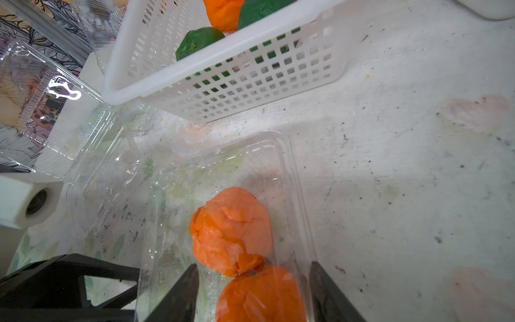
(1) Before grasping the lumpy orange seen at 260,297, what lateral and vertical alignment move is needed? Roughly is fine.
Solution: right by 0 inches, then down by 1 inch
(2) Move the end effector until it points at the white basket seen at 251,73 — how far in each direction, sideways and vertical? Roughly is fine.
Solution: left by 0 inches, then up by 3 inches
(3) Going 9 inches along the direction the fingers point: short of the white basket still? (yes/no)
Solution: no
(4) Looking at this photo, what's the depth of the lumpy orange seen at 260,297? Roughly is fine.
Solution: 4 inches
